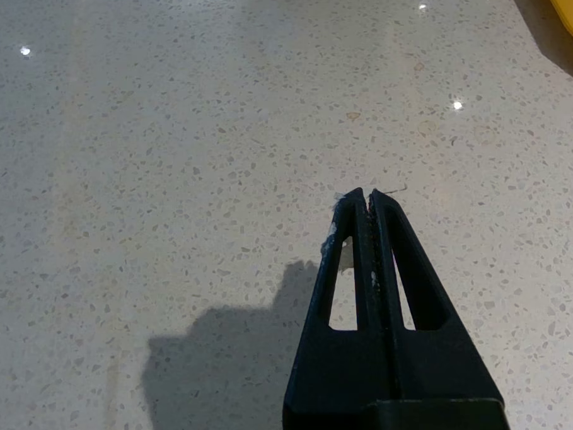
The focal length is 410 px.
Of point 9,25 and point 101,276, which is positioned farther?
point 9,25

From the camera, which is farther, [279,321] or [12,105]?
[12,105]

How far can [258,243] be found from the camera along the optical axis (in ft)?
0.772

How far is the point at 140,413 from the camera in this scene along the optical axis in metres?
0.209

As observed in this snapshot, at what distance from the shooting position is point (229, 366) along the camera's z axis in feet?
0.693

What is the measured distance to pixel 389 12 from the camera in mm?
294

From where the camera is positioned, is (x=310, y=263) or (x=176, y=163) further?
(x=176, y=163)

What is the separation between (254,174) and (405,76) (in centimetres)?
12.1

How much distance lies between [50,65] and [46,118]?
43mm

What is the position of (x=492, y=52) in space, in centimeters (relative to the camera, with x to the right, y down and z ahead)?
(14.3, -11.2, 27.2)

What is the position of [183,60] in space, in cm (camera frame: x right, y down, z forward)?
(-6.8, -10.5, 29.1)

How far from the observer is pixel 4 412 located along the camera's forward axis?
0.218 m

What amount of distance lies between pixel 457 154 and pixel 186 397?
203 millimetres

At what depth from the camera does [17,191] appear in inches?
10.37

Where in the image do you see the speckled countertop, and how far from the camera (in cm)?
(114,147), 26.9 cm

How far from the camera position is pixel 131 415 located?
0.209 metres

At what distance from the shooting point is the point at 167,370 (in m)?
0.214

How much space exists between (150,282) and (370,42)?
0.693 feet
